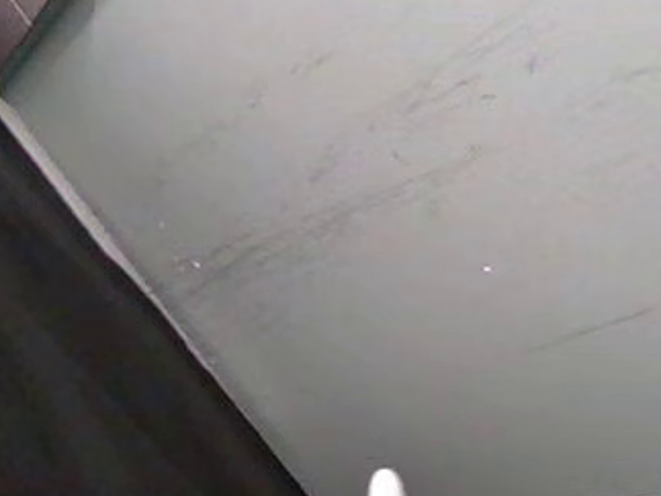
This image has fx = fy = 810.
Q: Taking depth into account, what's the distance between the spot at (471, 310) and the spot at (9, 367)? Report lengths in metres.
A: Best guess: 0.548 metres.
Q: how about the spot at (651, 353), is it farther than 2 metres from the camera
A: no
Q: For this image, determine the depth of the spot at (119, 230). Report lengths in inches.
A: Around 38.4 inches.
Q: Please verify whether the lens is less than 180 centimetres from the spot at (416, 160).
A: yes
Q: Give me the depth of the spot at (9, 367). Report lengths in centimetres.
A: Around 93.8 centimetres.
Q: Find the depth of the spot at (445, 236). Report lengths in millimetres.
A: The depth is 755 millimetres.
